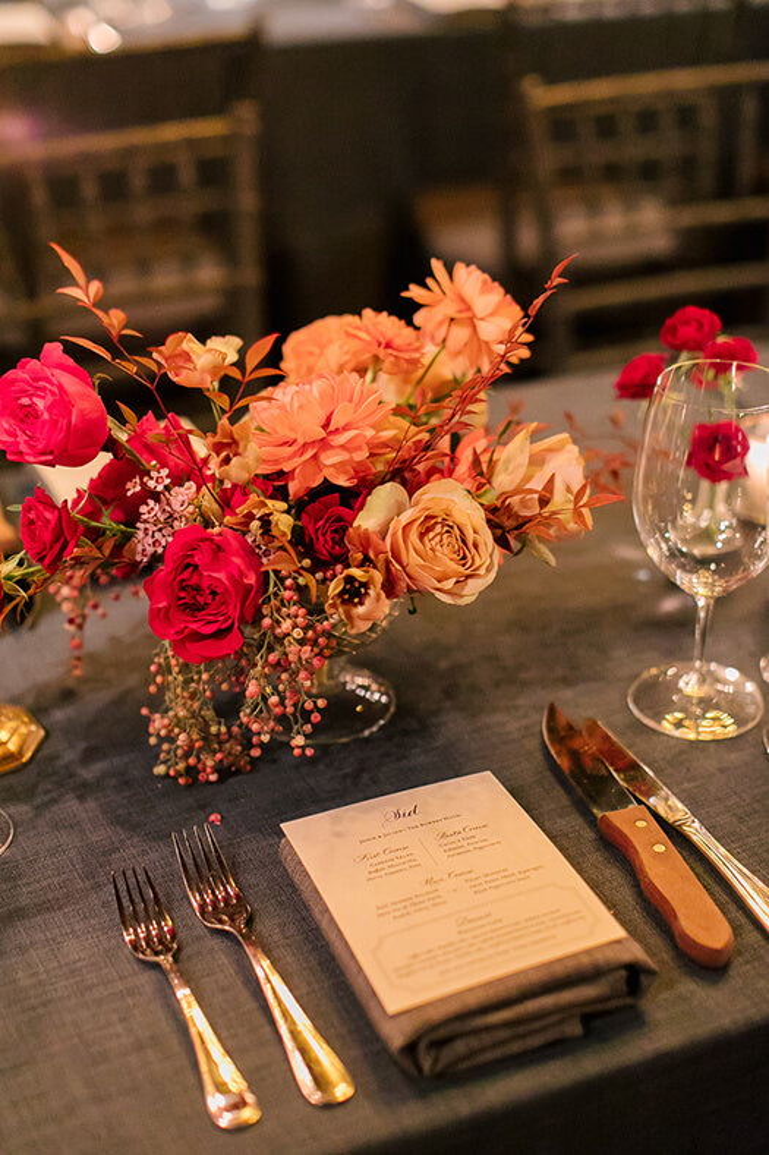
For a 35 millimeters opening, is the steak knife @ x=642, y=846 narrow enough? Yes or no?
Yes
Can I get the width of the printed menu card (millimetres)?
About 116 millimeters
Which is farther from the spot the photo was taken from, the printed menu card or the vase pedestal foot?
The vase pedestal foot
